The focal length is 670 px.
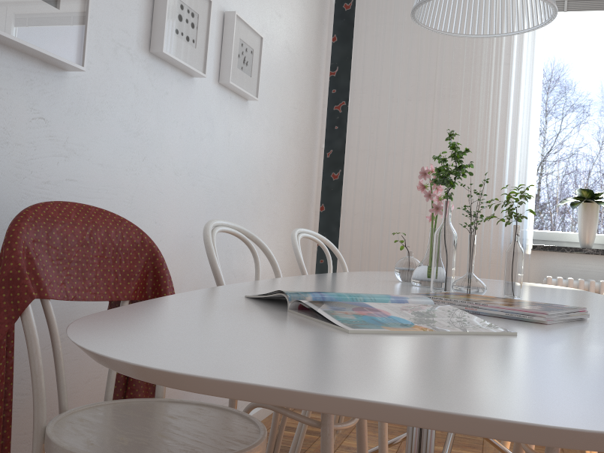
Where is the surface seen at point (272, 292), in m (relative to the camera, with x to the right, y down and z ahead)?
(-0.05, 0.11, 1.08)

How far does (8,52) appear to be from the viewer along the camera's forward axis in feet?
4.72

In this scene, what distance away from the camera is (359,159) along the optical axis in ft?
12.3

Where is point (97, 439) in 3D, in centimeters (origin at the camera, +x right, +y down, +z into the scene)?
(-35, 37, 116)

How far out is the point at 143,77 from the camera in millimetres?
1980

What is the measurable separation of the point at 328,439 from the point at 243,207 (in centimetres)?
140

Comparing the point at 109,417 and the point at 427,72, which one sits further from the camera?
the point at 427,72

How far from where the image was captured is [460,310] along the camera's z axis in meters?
1.04

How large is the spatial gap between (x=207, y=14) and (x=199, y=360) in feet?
6.19

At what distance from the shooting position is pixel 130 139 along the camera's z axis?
193 cm

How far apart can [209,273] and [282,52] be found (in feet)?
4.00

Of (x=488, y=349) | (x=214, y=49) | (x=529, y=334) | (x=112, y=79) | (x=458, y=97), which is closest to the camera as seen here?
(x=488, y=349)

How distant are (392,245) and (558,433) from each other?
325 centimetres

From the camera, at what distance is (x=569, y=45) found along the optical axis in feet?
12.4

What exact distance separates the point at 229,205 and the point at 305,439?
1099mm

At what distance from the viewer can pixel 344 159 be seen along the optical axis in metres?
3.88

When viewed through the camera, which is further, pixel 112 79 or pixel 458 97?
pixel 458 97

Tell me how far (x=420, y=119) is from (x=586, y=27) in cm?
109

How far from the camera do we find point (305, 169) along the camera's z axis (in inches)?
144

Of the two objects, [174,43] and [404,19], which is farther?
[404,19]

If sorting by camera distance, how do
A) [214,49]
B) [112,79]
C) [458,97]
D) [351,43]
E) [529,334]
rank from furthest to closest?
[351,43] → [458,97] → [214,49] → [112,79] → [529,334]

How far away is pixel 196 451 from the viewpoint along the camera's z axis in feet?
3.70

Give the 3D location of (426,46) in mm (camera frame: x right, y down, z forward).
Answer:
(689, -995, 3679)
